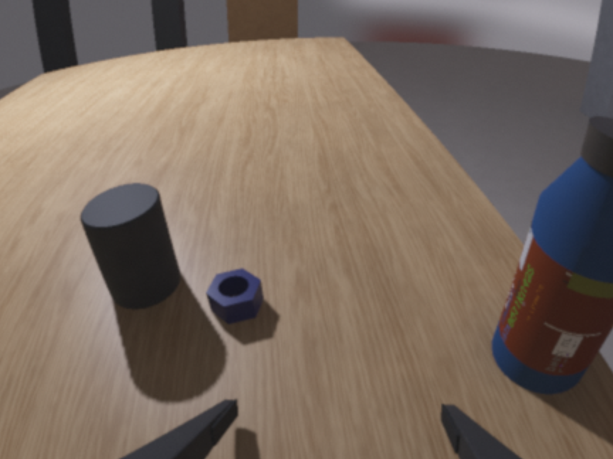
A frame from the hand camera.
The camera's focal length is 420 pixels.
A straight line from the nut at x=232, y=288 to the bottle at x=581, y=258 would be 17 centimeters long.
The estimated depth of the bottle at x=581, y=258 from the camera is 12 centimeters.
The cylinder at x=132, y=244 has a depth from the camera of 20 centimeters.
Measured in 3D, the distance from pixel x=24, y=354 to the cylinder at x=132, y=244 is 9 centimeters.
